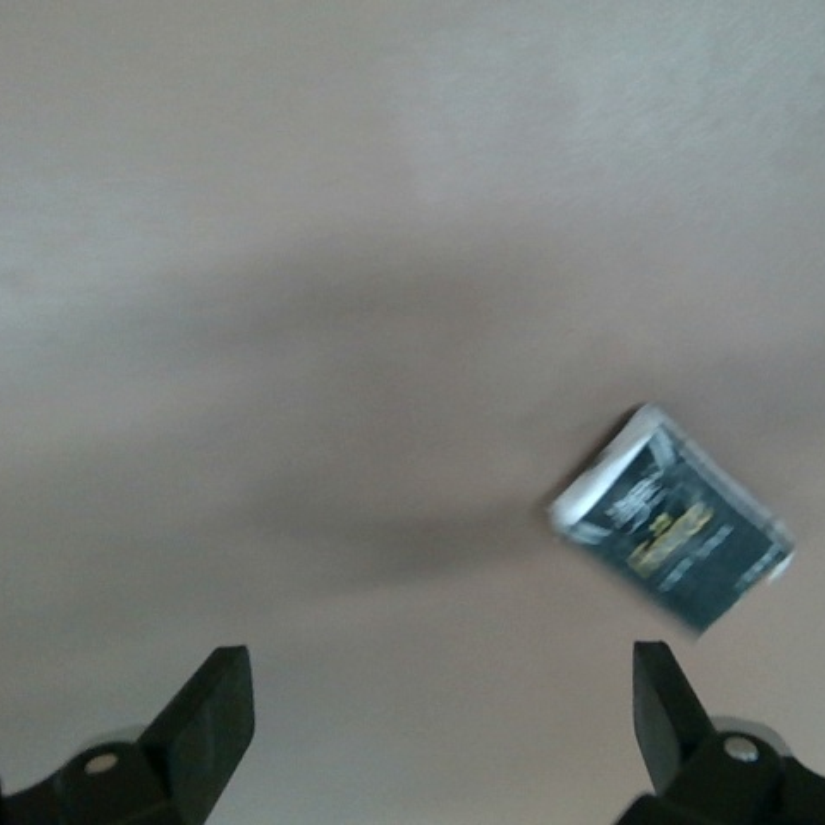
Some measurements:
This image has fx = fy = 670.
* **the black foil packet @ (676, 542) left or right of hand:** right
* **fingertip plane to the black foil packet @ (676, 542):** 3.5 inches
